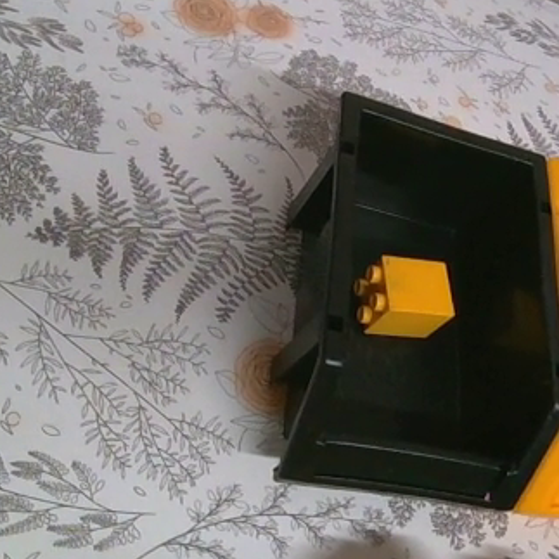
Prompt: Is the gripper to the left of the black bin near column 343, row 440 in the image?
Response: yes

